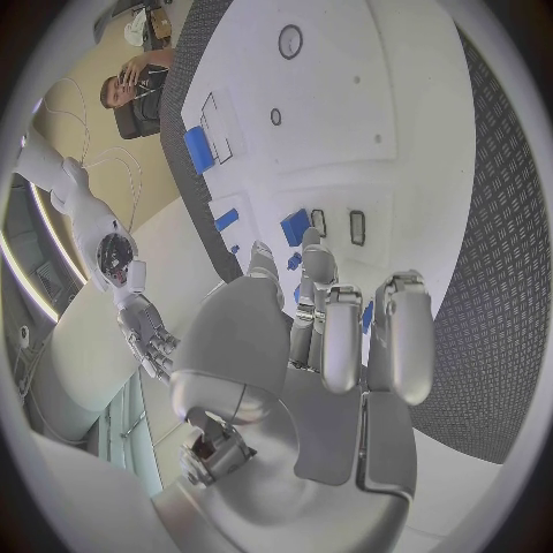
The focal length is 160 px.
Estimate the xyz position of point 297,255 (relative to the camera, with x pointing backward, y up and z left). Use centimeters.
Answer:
(-18.8, 2.4, -2.4)

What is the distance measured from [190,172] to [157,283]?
1.295m

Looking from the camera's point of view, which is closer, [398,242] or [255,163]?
[398,242]

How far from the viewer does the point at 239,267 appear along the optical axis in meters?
0.425

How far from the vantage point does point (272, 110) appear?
0.098 m

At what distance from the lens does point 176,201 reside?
1.139 m

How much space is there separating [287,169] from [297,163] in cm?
1.5

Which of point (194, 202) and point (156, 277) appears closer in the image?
point (194, 202)

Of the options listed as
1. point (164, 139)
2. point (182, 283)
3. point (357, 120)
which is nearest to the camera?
point (357, 120)

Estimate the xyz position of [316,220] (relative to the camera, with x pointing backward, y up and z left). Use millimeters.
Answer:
(-130, 42, -33)

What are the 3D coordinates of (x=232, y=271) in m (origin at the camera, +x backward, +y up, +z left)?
(-0.496, 0.023, 0.151)

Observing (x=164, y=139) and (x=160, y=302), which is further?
(x=160, y=302)

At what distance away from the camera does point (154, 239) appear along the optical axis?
1094 mm

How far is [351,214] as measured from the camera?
0.338 ft

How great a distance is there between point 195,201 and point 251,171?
1.106ft

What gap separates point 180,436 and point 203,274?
123.2 centimetres

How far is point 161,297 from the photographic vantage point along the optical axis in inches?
50.06

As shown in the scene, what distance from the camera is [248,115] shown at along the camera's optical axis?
4.68 inches

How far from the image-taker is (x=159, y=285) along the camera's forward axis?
1227 mm

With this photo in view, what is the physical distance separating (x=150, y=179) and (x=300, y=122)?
4.770 feet

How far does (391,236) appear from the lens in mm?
91

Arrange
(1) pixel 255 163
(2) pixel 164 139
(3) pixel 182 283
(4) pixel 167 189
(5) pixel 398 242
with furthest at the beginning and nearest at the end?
1. (3) pixel 182 283
2. (4) pixel 167 189
3. (2) pixel 164 139
4. (1) pixel 255 163
5. (5) pixel 398 242

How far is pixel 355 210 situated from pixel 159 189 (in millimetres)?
1500
